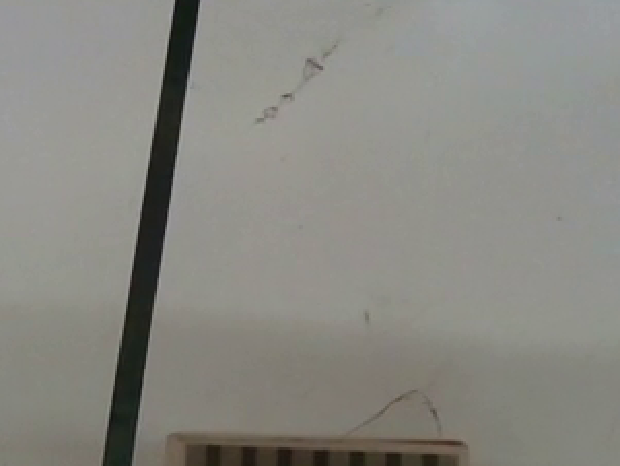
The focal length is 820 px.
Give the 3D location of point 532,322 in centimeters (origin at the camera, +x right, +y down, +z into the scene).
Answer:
(2.9, 1.2, 10.9)

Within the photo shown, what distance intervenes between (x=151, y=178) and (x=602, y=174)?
0.064m

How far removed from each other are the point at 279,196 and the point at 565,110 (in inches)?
1.69

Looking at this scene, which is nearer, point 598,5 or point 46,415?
point 46,415

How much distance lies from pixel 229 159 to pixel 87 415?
4.1cm

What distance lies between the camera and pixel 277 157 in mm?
119

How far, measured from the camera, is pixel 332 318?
11.0 centimetres

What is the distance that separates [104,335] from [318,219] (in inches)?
1.33

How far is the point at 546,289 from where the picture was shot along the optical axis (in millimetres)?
111

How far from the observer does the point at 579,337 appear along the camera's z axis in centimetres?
10.9

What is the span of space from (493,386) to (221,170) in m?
0.048

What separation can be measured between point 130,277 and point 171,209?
0.038ft

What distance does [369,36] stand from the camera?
0.126 meters

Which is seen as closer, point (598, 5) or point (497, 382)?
point (497, 382)

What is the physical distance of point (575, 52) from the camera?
0.125 metres

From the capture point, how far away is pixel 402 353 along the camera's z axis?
108 mm

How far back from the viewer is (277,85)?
0.405ft

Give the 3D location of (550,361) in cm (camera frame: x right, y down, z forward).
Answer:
(3.1, 1.7, 10.8)

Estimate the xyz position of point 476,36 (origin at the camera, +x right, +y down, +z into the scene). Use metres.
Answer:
(0.025, -0.029, 0.126)

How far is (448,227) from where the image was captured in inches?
4.52
